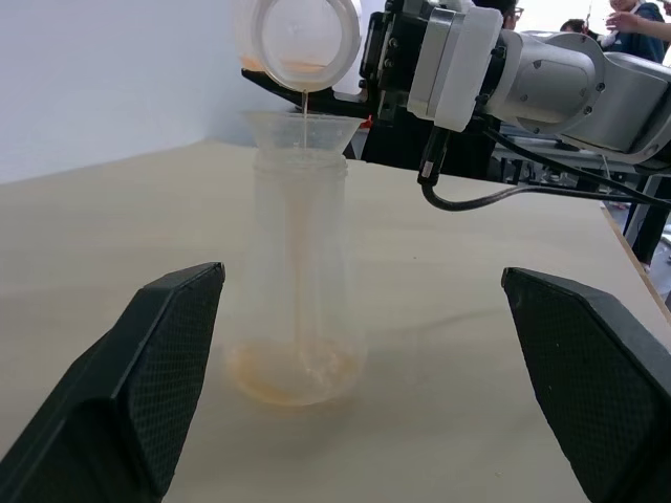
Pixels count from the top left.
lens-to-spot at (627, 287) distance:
428 mm.
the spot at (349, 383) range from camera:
262 mm.
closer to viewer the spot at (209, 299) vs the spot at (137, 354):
The spot at (137, 354).
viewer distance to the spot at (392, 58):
212 mm.
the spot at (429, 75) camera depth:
200 mm.
